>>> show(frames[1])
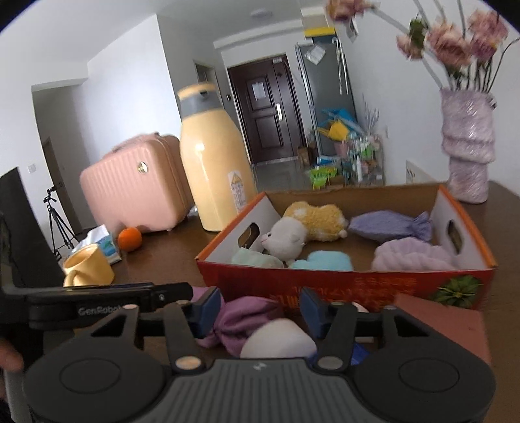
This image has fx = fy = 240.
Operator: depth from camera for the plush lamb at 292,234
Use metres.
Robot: 0.33
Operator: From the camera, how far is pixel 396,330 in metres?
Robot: 0.07
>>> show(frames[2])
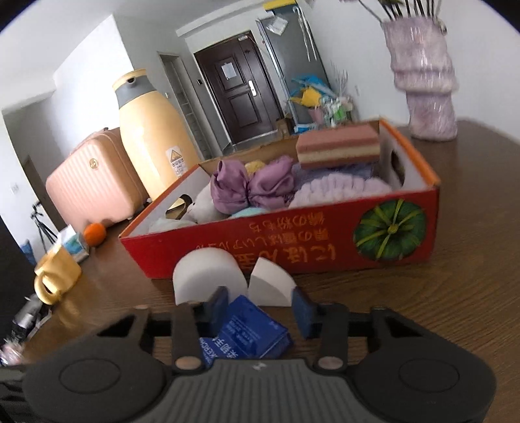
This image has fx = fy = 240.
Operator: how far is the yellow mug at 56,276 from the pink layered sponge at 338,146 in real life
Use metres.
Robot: 0.54
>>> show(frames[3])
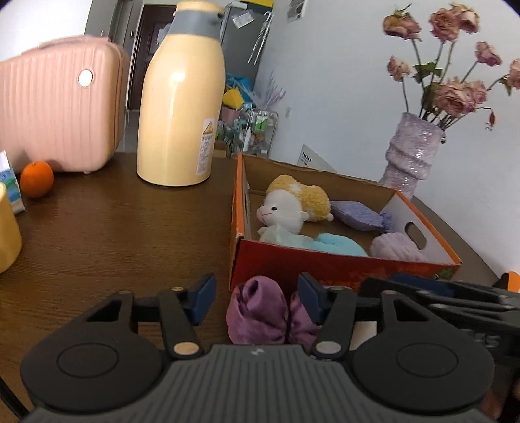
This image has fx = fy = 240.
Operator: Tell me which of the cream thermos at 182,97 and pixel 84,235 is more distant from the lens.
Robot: cream thermos at 182,97
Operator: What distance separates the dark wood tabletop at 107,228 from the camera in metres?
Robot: 0.26
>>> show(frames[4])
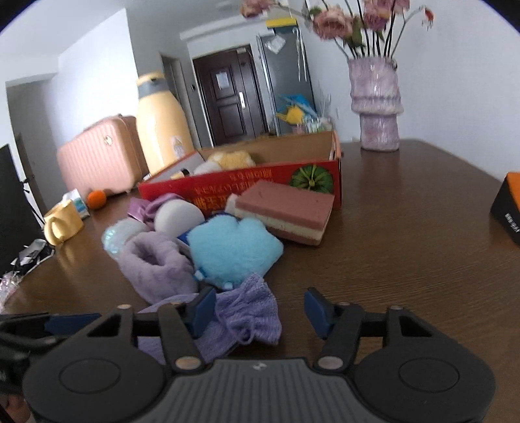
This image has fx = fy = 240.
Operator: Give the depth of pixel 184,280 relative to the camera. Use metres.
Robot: 0.19
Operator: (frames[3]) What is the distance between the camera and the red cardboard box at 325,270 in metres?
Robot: 0.22
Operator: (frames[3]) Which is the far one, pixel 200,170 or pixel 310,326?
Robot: pixel 200,170
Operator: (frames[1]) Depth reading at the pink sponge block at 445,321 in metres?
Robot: 0.15
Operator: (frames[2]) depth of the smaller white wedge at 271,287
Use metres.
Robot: 0.18
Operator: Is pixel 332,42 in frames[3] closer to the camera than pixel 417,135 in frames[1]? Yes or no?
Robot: No
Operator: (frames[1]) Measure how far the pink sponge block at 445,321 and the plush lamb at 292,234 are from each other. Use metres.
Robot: 0.23
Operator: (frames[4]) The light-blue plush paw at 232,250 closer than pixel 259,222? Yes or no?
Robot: Yes
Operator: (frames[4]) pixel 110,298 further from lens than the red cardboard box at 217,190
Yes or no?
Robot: No
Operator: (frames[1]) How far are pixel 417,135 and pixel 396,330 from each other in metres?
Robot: 1.33
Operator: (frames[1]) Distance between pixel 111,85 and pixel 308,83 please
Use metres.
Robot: 2.52
